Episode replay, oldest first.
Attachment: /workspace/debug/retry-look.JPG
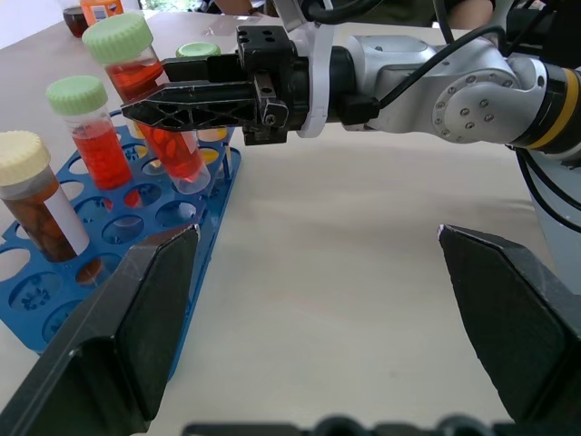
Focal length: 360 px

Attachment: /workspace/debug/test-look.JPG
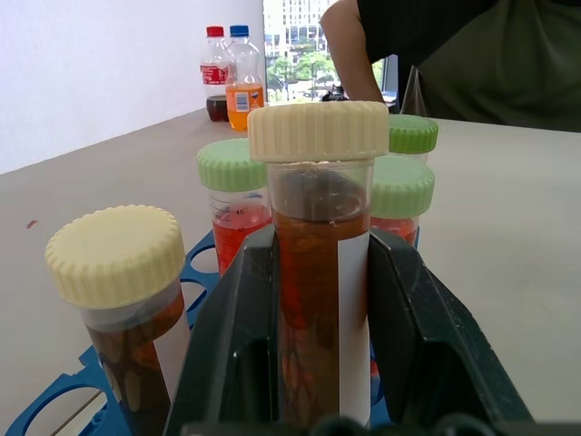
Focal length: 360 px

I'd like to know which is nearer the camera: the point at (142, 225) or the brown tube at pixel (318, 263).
The brown tube at pixel (318, 263).
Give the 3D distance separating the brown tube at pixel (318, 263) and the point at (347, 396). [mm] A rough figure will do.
40 mm.
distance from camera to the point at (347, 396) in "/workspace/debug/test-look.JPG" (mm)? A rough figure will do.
94 mm.
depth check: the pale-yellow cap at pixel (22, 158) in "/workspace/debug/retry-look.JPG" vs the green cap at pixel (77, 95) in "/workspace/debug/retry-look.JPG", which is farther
The green cap.
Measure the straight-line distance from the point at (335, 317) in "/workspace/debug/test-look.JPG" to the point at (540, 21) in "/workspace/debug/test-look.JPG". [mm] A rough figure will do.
823 mm.
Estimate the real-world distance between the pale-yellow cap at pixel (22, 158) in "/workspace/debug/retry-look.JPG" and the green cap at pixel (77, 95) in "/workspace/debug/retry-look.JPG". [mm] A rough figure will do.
53 mm.
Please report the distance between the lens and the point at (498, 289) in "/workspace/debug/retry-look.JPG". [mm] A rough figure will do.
76 mm.
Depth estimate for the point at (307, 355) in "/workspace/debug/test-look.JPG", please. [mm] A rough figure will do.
91 mm.
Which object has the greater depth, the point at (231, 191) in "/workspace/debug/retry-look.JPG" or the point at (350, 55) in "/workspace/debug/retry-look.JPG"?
The point at (231, 191) in "/workspace/debug/retry-look.JPG".
